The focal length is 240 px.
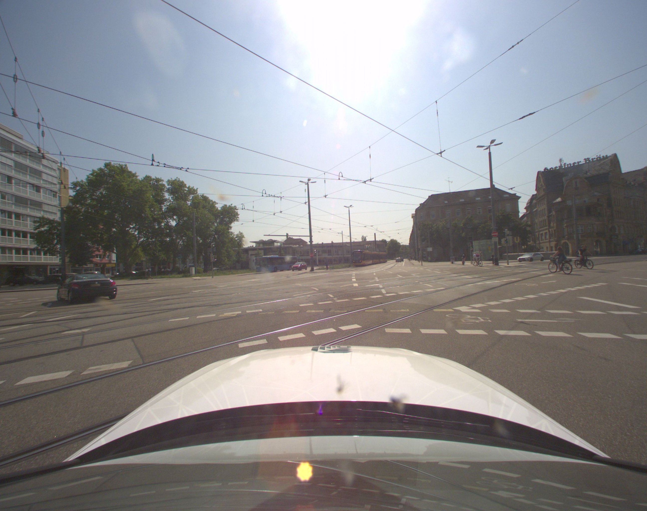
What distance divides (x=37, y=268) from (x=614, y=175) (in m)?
130

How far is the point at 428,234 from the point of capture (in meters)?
61.0

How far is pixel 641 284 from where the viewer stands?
9871mm

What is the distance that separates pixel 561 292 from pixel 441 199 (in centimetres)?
6788

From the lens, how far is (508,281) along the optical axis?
39.9 feet

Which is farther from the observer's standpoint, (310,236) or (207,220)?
(207,220)

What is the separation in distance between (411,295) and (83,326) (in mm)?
10186

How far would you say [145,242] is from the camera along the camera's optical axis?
52152 mm

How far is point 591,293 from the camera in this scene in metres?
8.36

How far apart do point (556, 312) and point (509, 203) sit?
72.7 m

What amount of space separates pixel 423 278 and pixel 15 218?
5963 cm

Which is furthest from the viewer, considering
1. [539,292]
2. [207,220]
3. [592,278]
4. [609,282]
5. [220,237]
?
[220,237]

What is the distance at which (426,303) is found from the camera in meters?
7.46

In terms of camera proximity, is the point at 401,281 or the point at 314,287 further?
the point at 401,281

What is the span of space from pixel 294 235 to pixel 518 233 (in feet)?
168

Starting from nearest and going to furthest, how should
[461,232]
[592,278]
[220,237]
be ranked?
[592,278] → [220,237] → [461,232]

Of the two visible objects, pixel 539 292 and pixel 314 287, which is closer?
pixel 539 292

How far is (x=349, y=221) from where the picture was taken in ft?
191

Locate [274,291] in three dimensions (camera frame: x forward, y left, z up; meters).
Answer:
(12.43, 2.76, -1.92)

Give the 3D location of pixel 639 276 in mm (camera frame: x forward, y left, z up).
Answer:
(12430, -16018, -1133)

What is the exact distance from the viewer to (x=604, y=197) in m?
60.0

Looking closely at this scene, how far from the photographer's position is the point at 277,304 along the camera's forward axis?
335 inches

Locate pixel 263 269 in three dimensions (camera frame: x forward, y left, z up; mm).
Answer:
(42669, 11347, -2635)
